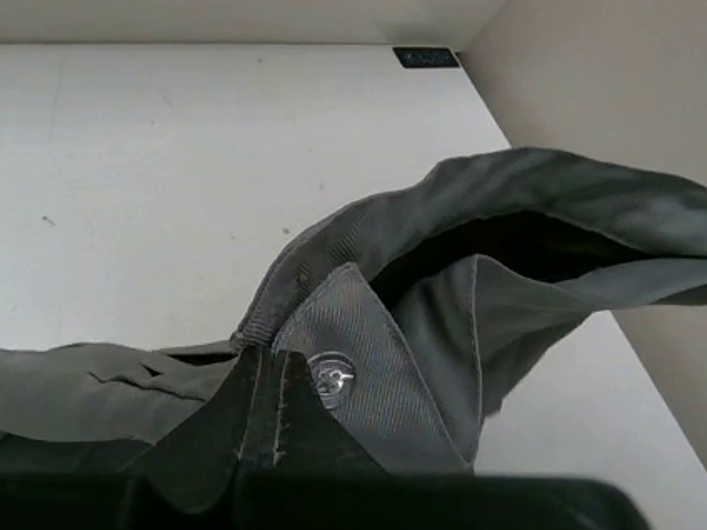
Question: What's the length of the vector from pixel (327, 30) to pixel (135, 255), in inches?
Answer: 14.4 inches.

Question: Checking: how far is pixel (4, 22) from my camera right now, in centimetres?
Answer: 50.7 centimetres.

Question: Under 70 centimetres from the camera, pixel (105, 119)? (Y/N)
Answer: Y.

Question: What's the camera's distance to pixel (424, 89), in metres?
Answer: 0.814 metres.

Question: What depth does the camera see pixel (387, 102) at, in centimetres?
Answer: 76.2 centimetres.

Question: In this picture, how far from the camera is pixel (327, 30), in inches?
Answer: 28.7 inches.

